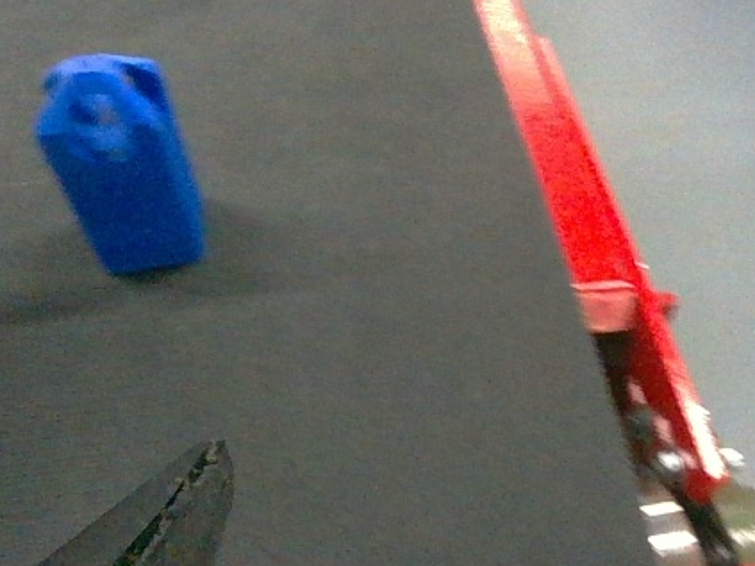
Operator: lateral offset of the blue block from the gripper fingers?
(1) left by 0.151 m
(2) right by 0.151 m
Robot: (1)
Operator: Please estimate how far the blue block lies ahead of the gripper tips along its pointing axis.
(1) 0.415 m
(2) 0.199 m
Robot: (2)
